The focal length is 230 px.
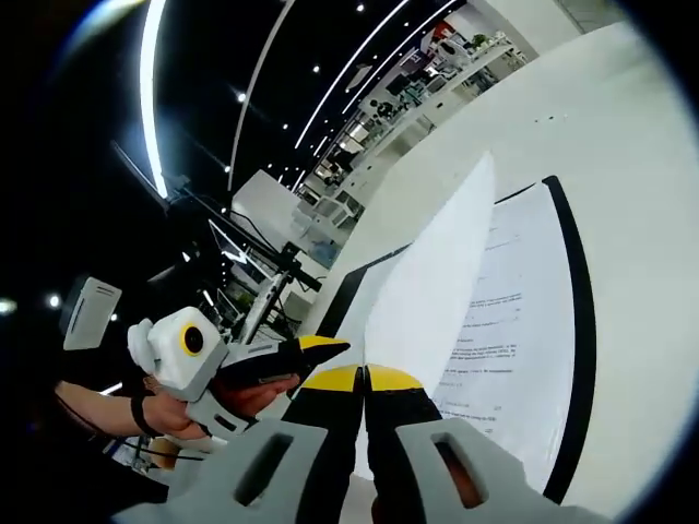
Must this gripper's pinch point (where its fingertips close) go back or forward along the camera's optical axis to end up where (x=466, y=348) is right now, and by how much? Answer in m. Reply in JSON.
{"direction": "forward", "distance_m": 0.037}

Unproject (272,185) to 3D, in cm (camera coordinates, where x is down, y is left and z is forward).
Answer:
(-177.0, 184.3, 453.6)

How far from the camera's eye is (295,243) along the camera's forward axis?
4266 millimetres

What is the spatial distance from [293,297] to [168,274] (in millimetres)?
1096

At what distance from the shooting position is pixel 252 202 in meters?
4.239

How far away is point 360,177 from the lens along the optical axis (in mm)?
2688

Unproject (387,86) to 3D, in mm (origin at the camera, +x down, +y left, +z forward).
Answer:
(-4337, -704, 4290)

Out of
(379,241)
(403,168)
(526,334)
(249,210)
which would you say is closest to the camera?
(526,334)

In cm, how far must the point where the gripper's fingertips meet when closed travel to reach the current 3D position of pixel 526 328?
11.7

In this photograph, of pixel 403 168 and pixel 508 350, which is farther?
pixel 403 168

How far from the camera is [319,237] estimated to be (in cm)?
416.7

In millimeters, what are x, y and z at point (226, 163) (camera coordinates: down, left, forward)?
(-1878, 2373, 3389)

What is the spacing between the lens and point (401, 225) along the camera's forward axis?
476 millimetres

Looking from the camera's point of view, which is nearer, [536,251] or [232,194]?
[536,251]

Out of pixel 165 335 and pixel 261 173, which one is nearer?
pixel 165 335

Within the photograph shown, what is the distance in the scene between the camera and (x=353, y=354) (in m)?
0.309

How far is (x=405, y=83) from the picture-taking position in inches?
160.00

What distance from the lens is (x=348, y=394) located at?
0.081 metres

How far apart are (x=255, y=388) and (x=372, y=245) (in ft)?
1.372

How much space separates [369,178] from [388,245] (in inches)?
94.12

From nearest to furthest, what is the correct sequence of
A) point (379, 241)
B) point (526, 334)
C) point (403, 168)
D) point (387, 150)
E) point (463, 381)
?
1. point (526, 334)
2. point (463, 381)
3. point (379, 241)
4. point (403, 168)
5. point (387, 150)

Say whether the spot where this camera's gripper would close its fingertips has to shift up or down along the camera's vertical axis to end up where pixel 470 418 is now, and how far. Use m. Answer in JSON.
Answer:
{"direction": "down", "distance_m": 0.040}

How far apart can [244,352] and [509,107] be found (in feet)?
2.227

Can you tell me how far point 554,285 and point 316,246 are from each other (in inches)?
162.60

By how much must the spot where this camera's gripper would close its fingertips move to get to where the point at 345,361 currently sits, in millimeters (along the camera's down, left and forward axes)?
(75, 22, 187)

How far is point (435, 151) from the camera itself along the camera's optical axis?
620 mm

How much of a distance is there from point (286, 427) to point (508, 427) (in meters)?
0.126
